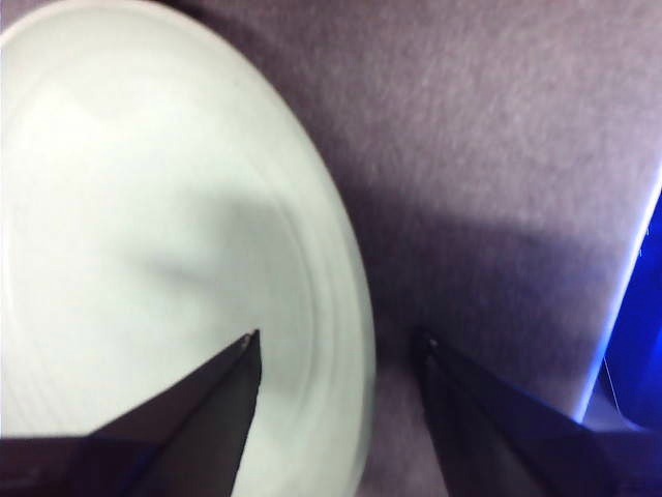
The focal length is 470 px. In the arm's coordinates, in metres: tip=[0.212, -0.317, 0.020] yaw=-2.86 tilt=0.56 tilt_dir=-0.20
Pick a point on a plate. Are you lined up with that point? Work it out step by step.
Plate: at (176, 223)
Spot straight below the gripper: (338, 344)
Gap right in the image ≈ -0.059 m
Gap up in the image ≈ 0.033 m
Image right, in the arm's axes = (cos(yaw), sin(yaw)) = (cos(-2.86), sin(-2.86)) = (-0.961, -0.278)
Image up, in the arm's axes = (-sin(yaw), cos(yaw)) = (0.278, -0.961)
Move = gap right × image right + gap up × image up = -0.059 × (-0.961, -0.278) + 0.033 × (0.278, -0.961) = (0.066, -0.015) m
New position = tip + move = (0.212, -0.317) + (0.066, -0.015) = (0.278, -0.332) m
Distance to move = √(0.066² + (-0.015)²) = 0.068 m
Lined up (within 0.02 m)? 0.068 ≥ 0.02, so no
